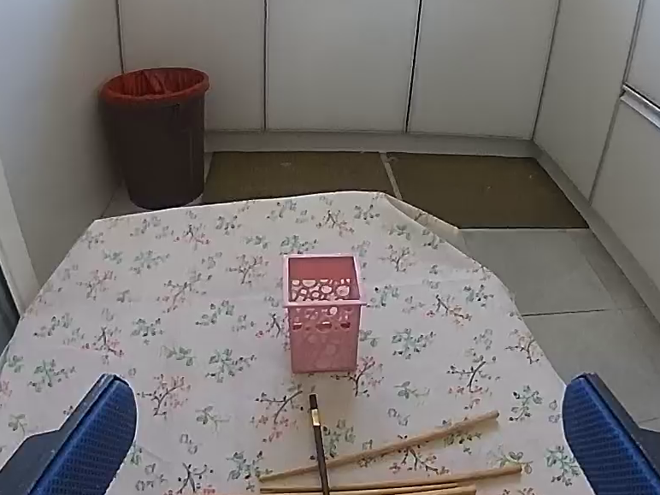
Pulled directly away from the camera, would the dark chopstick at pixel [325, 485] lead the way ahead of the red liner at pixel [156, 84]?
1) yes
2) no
2)

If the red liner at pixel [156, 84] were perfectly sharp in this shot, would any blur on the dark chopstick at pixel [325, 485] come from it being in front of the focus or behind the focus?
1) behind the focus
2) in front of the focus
2)

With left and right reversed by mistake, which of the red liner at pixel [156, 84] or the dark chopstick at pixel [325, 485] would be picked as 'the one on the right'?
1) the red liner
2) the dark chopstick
1)

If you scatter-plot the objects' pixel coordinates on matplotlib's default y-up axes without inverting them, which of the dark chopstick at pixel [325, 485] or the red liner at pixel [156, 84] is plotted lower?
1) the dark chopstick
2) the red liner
2)

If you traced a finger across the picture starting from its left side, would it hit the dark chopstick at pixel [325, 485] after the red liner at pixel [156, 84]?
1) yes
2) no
1)

